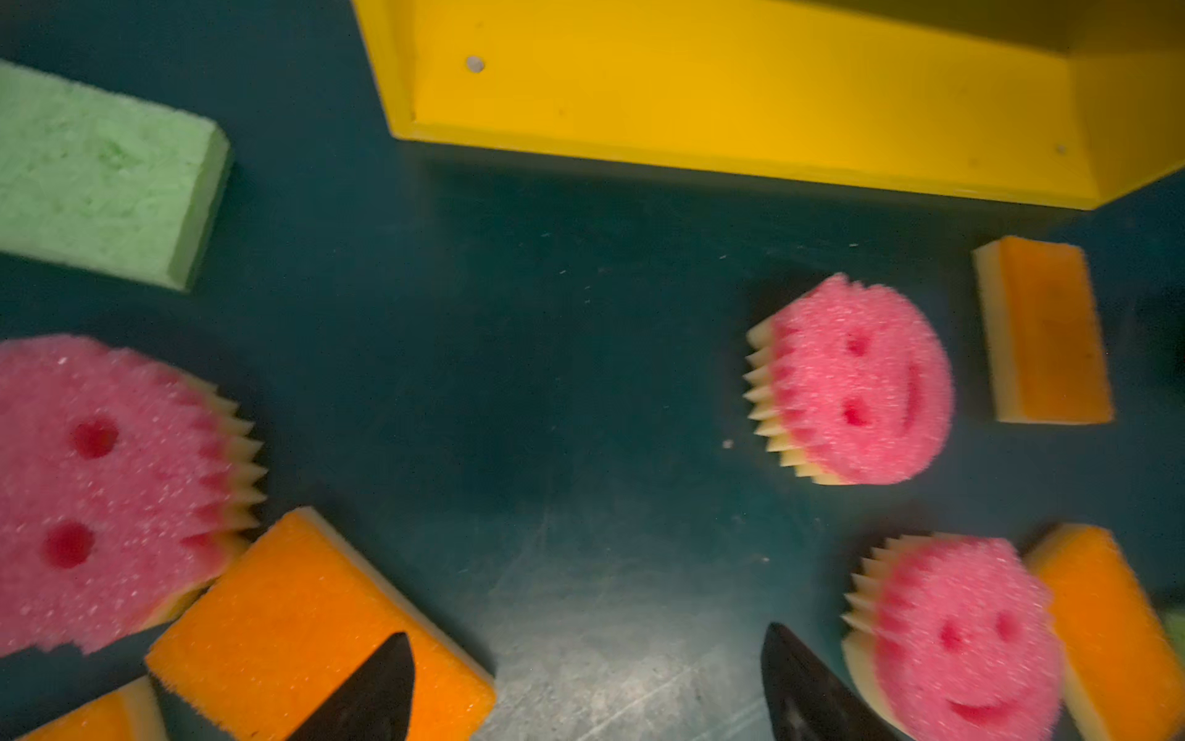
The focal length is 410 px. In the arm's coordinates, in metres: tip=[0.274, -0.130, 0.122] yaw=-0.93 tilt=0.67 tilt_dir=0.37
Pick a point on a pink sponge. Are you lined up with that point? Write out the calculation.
Pink sponge: at (129, 474)
Spot straight below the gripper: (530, 564)
Offset right in the image ≈ -0.145 m
Offset up in the image ≈ 0.040 m
Image right, in the arm's axes = (cos(yaw), sin(yaw)) = (cos(-0.93), sin(-0.93)) = (0.598, -0.802)
Image up, in the arm's axes = (-sin(yaw), cos(yaw)) = (0.802, 0.598)
Move = offset right × image right + offset up × image up = -0.145 × (0.598, -0.802) + 0.040 × (0.802, 0.598) = (-0.055, 0.140) m
Target = tip + move = (0.274, -0.130) + (-0.055, 0.140) = (0.219, 0.010) m
Length of the move = √((-0.055)² + 0.140²) = 0.150 m
Lined up (within 0.02 m)? 0.150 ≥ 0.02, so no
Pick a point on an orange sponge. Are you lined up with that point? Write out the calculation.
Orange sponge: at (302, 608)
Spot straight below the gripper: (530, 564)
Offset right in the image ≈ -0.091 m
Offset up in the image ≈ -0.008 m
Image right, in the arm's axes = (cos(yaw), sin(yaw)) = (cos(-0.93), sin(-0.93)) = (0.598, -0.802)
Image up, in the arm's axes = (-sin(yaw), cos(yaw)) = (0.802, 0.598)
Move = offset right × image right + offset up × image up = -0.091 × (0.598, -0.802) + (-0.008) × (0.802, 0.598) = (-0.061, 0.068) m
Target = tip + move = (0.274, -0.130) + (-0.061, 0.068) = (0.213, -0.062) m
Length of the move = √((-0.061)² + 0.068²) = 0.091 m
Lined up (within 0.02 m)? 0.091 ≥ 0.02, so no
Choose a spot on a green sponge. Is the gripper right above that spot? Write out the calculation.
Green sponge: at (113, 165)
Spot straight below the gripper: (530, 564)
Offset right in the image ≈ -0.178 m
Offset up in the image ≈ 0.159 m
Image right, in the arm's axes = (cos(yaw), sin(yaw)) = (cos(-0.93), sin(-0.93)) = (0.598, -0.802)
Image up, in the arm's axes = (-sin(yaw), cos(yaw)) = (0.802, 0.598)
Move = offset right × image right + offset up × image up = -0.178 × (0.598, -0.802) + 0.159 × (0.802, 0.598) = (0.021, 0.238) m
Target = tip + move = (0.274, -0.130) + (0.021, 0.238) = (0.295, 0.108) m
Length of the move = √(0.021² + 0.238²) = 0.239 m
Lined up (within 0.02 m)? 0.239 ≥ 0.02, so no
